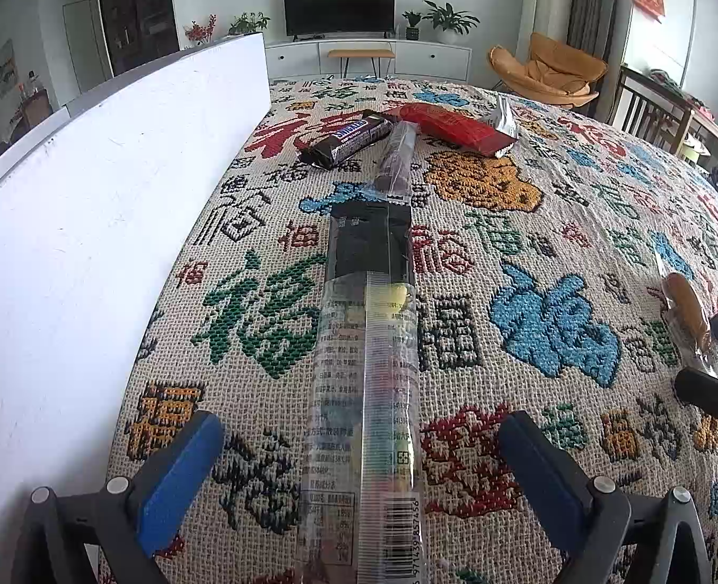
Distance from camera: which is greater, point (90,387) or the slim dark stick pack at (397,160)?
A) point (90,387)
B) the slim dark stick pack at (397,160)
B) the slim dark stick pack at (397,160)
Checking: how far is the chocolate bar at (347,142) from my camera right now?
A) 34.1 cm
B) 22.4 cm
B) 22.4 cm
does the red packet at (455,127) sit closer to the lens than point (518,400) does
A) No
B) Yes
A) No
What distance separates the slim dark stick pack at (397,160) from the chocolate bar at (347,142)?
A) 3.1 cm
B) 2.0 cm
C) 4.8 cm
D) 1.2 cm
C) 4.8 cm
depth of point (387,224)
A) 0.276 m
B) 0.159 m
B) 0.159 m
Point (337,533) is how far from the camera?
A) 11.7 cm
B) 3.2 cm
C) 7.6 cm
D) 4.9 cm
C) 7.6 cm
